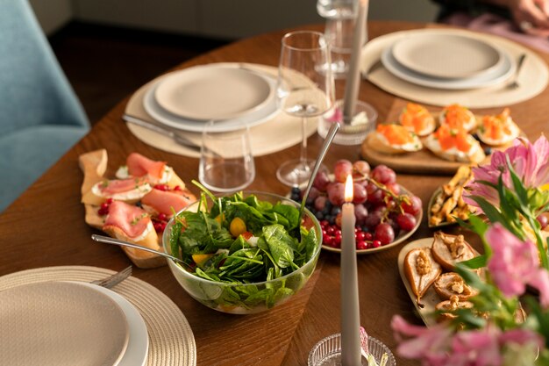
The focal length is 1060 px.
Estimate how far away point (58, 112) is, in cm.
247.1
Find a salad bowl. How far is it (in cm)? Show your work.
Location: (243, 249)
Opposite edges: (164, 249), (320, 247)
Span in the image = √((320 - 164)² + (249 - 247)²) = 156 px
Actual span ≈ 22.3 cm
Depth = focal length · actual span / span in the image = 1060 · 22.3 / 156 = 151.5 cm
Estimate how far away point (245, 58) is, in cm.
227.0
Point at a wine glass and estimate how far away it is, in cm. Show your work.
Location: (303, 92)
Opposite edges: (295, 185), (308, 31)
Span in the image = √((308 - 295)² + (185 - 31)²) = 155 px
Actual span ≈ 26.2 cm
Depth = focal length · actual span / span in the image = 1060 · 26.2 / 155 = 179.2 cm
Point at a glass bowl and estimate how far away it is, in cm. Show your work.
Location: (252, 290)
Opposite edges: (181, 286), (318, 254)
Span in the image = √((318 - 181)² + (286 - 254)²) = 141 px
Actual span ≈ 19.6 cm
Depth = focal length · actual span / span in the image = 1060 · 19.6 / 141 = 147.3 cm
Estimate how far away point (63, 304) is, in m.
1.494
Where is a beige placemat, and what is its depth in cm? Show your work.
Location: (259, 134)
Opposite edges: (127, 124), (315, 129)
Span in the image = √((315 - 127)² + (129 - 124)²) = 188 px
Actual span ≈ 34.6 cm
Depth = focal length · actual span / span in the image = 1060 · 34.6 / 188 = 195.1 cm
